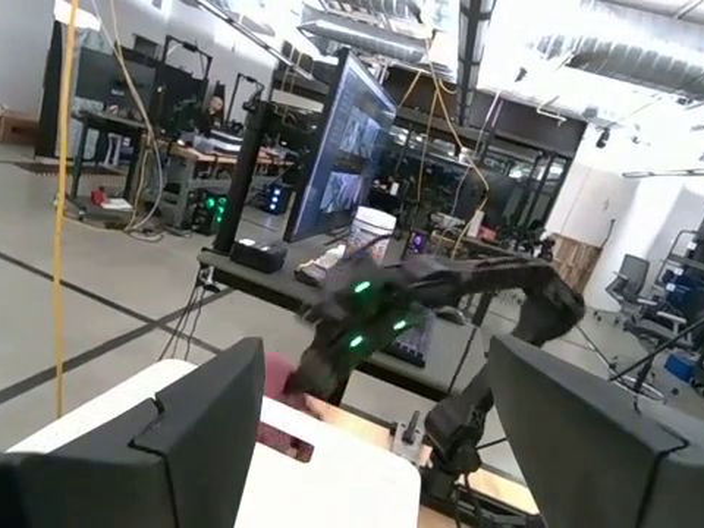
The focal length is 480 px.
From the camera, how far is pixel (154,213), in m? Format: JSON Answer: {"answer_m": 4.84}
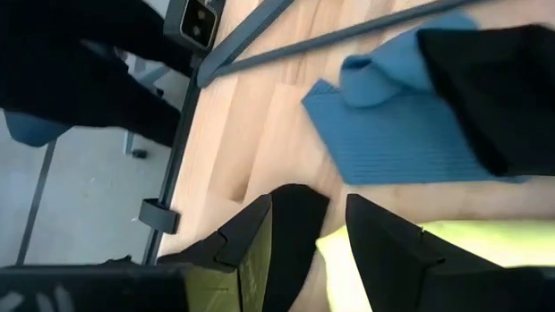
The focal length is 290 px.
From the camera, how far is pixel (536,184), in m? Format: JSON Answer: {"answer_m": 0.21}
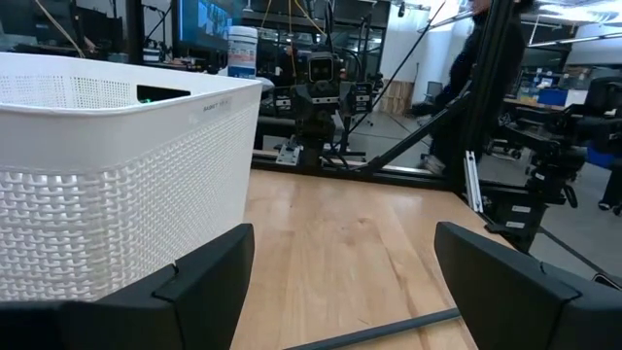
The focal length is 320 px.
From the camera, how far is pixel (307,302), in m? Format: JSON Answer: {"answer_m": 0.36}
